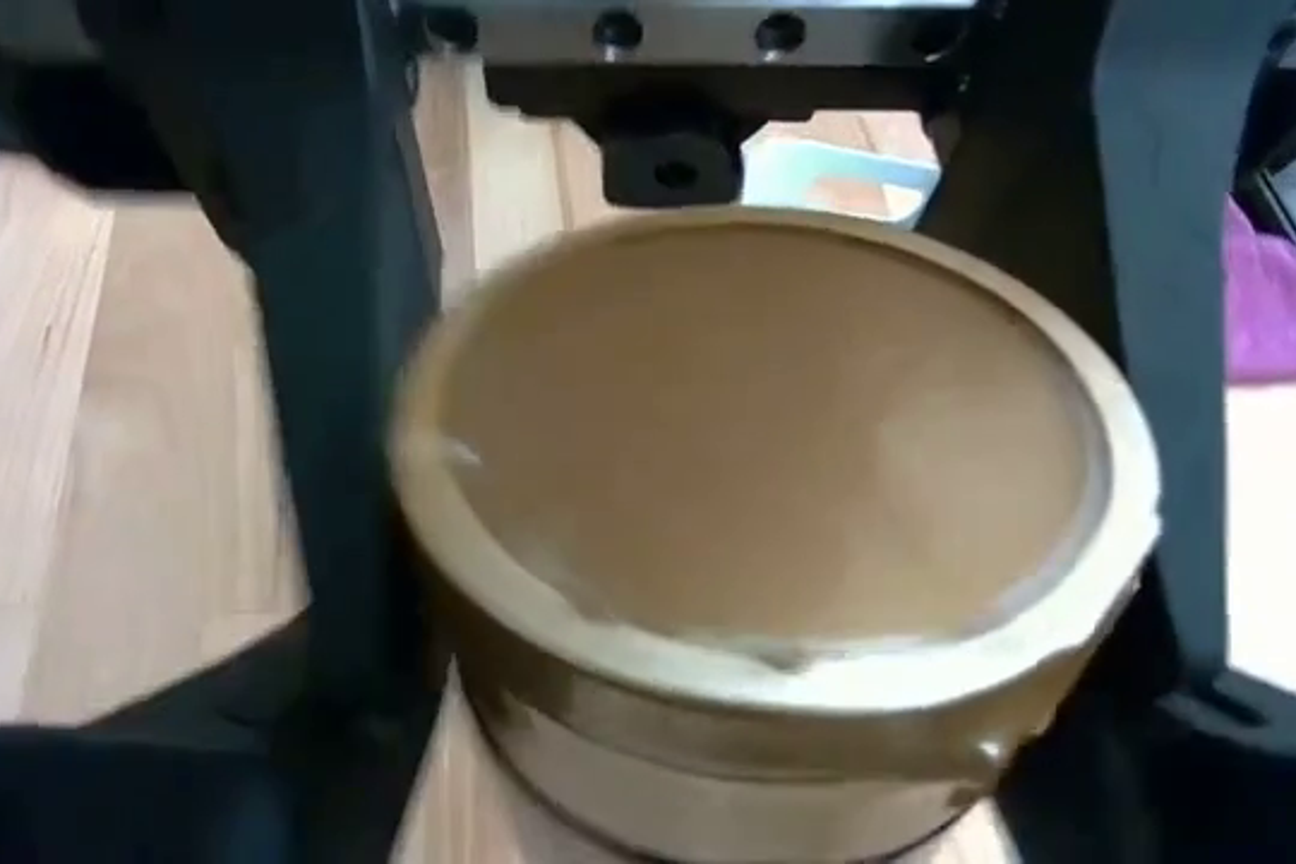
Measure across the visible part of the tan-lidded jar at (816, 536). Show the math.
Physical span ~ 5.5 cm
Edges: (418, 536), (1155, 536)
Span in the image = 1155 - 418 = 737 px
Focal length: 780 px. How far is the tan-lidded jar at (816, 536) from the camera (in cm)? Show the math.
Depth = focal length * physical span / span in the image = 780 * 5.5 / 737 = 5.8 cm
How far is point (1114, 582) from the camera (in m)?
0.056
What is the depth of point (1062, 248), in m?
0.075
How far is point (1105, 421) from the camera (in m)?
0.063
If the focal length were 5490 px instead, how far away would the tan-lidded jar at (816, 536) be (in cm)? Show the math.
Depth = focal length * physical span / span in the image = 5490 * 5.5 / 737 = 41.0 cm
